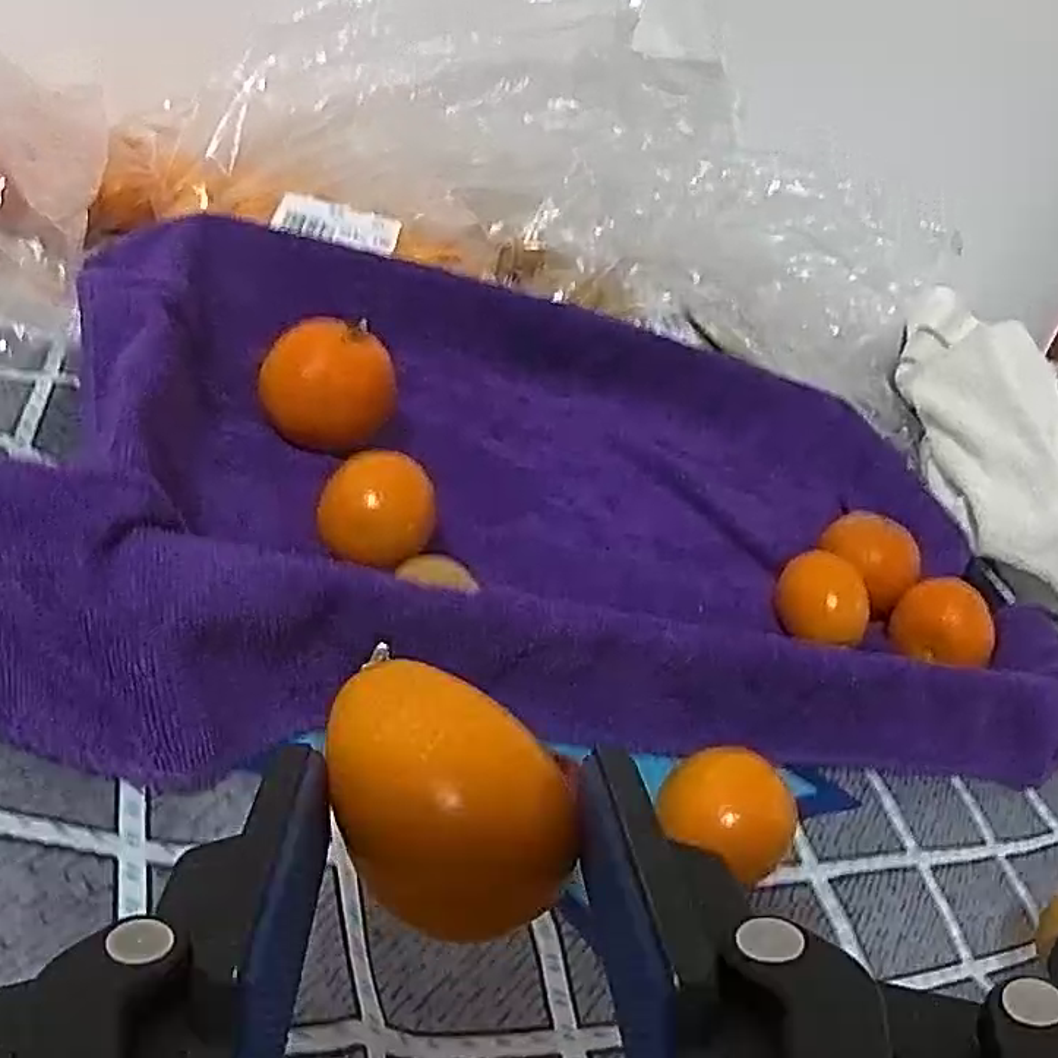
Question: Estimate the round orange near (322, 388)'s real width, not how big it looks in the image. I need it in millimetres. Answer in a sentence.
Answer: Side to side, the width of the round orange near (322, 388) is about 42 mm.

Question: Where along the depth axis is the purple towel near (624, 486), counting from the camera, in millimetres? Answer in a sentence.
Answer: Along the camera's viewing axis, the purple towel near (624, 486) is 334 mm out.

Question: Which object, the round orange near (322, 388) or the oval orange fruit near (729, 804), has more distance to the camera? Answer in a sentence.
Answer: As for the round orange near (322, 388) and the oval orange fruit near (729, 804), the farther away is the round orange.

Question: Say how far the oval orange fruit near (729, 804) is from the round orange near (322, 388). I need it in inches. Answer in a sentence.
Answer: distance from the oval orange fruit near (729, 804) to the round orange near (322, 388) is roughly 6.4 in

